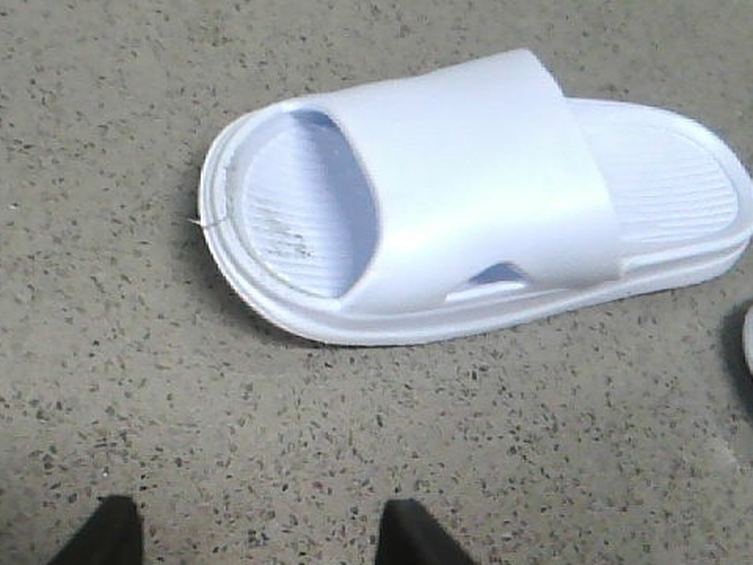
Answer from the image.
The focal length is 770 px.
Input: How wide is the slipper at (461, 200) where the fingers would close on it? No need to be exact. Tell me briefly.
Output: 9 centimetres wide.
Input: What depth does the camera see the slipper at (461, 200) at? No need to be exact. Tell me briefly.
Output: Estimated at 23 centimetres.
